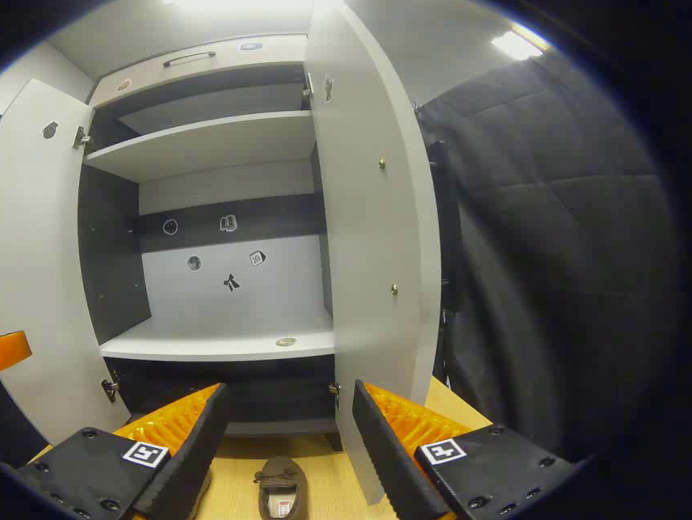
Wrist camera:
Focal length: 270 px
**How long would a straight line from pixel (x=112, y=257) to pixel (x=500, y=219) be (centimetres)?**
116.5 centimetres

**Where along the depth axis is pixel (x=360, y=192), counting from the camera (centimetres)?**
20.8 centimetres

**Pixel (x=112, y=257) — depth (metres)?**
0.398 metres

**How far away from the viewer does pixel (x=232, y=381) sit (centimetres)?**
50.4 centimetres

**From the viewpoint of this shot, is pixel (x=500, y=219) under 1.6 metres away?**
yes

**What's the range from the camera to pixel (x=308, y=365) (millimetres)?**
610 millimetres

